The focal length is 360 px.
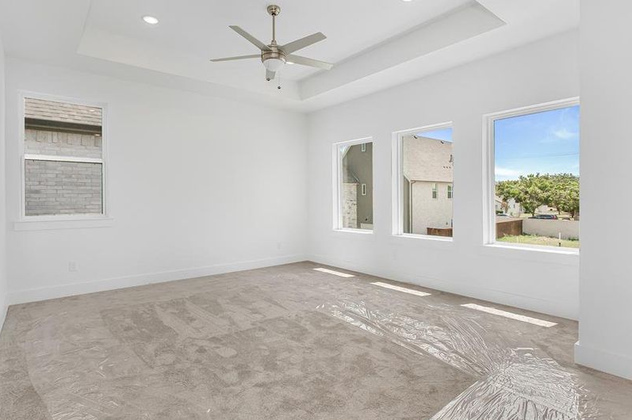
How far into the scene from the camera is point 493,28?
11.5 ft

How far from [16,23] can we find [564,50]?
17.4 ft

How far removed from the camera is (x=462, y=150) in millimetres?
4515

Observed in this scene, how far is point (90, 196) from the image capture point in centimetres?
470

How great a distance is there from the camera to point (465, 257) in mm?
4531

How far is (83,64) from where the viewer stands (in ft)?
13.9

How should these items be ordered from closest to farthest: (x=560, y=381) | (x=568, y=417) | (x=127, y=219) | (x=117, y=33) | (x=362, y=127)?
(x=568, y=417)
(x=560, y=381)
(x=117, y=33)
(x=127, y=219)
(x=362, y=127)

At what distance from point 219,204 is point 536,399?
15.6 ft

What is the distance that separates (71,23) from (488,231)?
4.95 m

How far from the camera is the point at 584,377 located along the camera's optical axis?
250 cm

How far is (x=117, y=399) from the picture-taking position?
2211 millimetres

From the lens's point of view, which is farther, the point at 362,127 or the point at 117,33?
the point at 362,127

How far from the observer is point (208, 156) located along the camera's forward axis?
18.6 ft

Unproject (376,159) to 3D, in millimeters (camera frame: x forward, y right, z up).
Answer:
(5644, 938, 794)

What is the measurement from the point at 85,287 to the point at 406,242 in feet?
14.3

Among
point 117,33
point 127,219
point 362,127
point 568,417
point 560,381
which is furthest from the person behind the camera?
point 362,127

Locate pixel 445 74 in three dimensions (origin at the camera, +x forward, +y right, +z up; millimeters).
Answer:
(4632, 1659, 1745)

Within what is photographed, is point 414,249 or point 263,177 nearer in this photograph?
point 414,249

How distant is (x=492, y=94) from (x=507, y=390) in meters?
3.22

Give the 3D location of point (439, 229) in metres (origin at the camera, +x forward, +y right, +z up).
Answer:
(5.02, 1.70, -0.26)

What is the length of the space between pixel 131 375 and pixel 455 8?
438 cm

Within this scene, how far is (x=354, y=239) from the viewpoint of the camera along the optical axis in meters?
5.99

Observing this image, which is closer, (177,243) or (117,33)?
(117,33)
